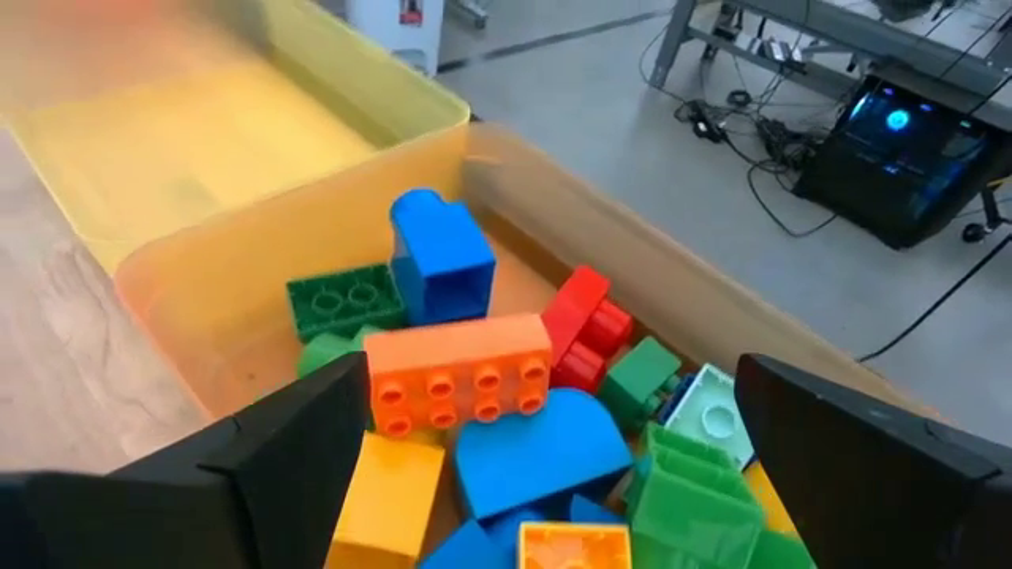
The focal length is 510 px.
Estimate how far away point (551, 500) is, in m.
0.18
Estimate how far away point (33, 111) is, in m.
0.32
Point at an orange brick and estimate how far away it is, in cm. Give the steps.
Pixel: (459, 372)
Edge pixels: (453, 324), (467, 419)
Span in the image = sqrt((467 - 453)^2 + (419 - 324)^2) = 96 px
Real span ≈ 3.5 cm
Distance = focal length * real span / span in the image = 510 * 3.5 / 96 = 18.6 cm
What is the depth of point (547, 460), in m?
0.19
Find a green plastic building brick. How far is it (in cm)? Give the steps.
Pixel: (641, 380)
Edge pixels: (617, 363), (661, 404)
Span in the image = sqrt((661 - 617)^2 + (404 - 363)^2) = 60 px
Real span ≈ 2.5 cm
Distance = focal length * real span / span in the image = 510 * 2.5 / 60 = 21.2 cm
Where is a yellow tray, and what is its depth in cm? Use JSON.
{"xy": [187, 105], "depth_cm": 35.4}
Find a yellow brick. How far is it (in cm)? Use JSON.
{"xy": [396, 481], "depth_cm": 17.6}
